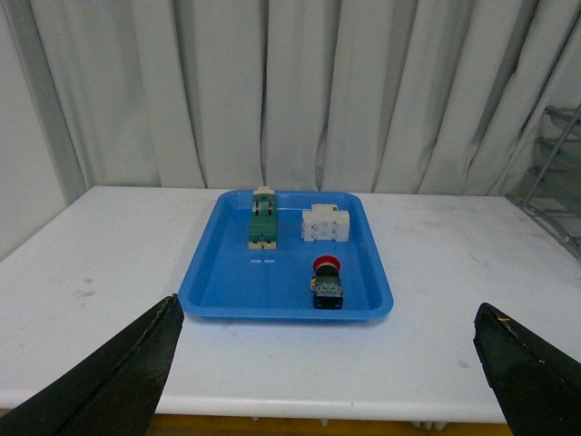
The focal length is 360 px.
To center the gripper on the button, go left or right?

right

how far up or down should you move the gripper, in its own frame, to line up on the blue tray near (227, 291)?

10.2 inches down

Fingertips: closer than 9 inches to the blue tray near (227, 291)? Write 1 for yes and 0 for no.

0

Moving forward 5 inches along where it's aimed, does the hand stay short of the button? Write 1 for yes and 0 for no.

1

